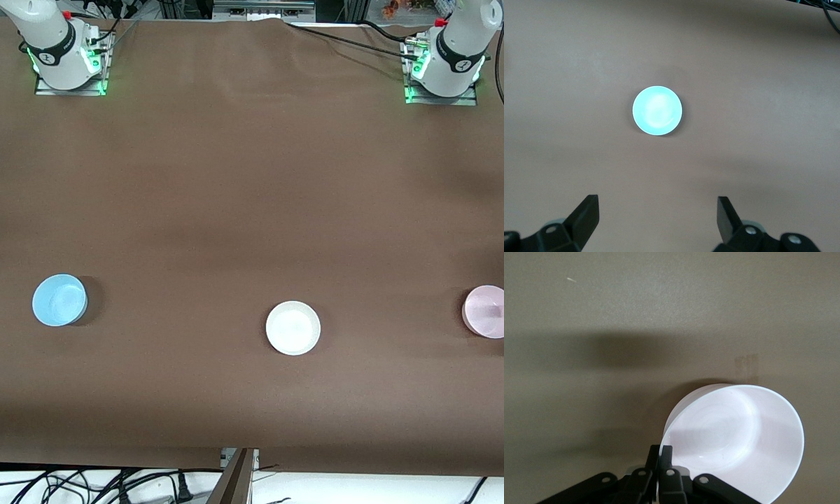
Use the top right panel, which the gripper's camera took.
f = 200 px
Does the TCP fall short of the blue bowl seen at (657, 110) after 30 inches along its heading? Yes or no? no
Tell me how to nudge the arm so it's aiming right at the blue bowl seen at (657, 110). 1.1 inches to the left and 2.3 inches up to line up with the blue bowl seen at (657, 110).
